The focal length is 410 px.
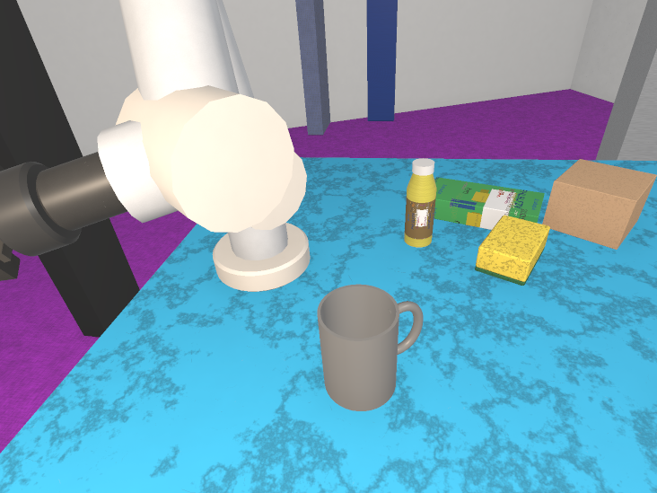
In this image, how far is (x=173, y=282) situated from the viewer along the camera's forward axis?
23.49 inches

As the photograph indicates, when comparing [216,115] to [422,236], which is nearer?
[216,115]

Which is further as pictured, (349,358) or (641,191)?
(641,191)

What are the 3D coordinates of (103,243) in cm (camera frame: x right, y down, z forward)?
(-86.7, -0.9, 156.3)

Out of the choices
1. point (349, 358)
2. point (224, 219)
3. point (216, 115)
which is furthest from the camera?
point (349, 358)

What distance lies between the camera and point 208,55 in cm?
33.2

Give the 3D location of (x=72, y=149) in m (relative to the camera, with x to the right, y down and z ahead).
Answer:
(-0.881, -0.333, 1.397)

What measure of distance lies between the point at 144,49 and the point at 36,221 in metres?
0.160

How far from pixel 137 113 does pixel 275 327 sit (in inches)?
11.35

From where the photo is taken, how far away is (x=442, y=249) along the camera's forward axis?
62.3 centimetres

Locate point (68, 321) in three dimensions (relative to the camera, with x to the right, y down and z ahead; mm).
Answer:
(-1110, 320, 1724)

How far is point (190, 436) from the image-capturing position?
0.392 metres

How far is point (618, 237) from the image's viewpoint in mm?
585

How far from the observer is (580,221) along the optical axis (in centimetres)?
61.2

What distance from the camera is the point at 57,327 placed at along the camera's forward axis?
5.565ft

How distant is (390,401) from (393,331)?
0.095 metres

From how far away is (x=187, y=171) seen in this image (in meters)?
0.290

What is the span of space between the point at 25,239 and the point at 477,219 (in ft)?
1.929

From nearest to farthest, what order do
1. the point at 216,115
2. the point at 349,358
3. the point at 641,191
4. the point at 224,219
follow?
1. the point at 216,115
2. the point at 224,219
3. the point at 349,358
4. the point at 641,191

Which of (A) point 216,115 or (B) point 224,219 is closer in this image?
(A) point 216,115

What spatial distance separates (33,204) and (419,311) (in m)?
0.349

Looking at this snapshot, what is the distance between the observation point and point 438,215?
0.689 meters

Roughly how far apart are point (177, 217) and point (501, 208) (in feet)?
6.999
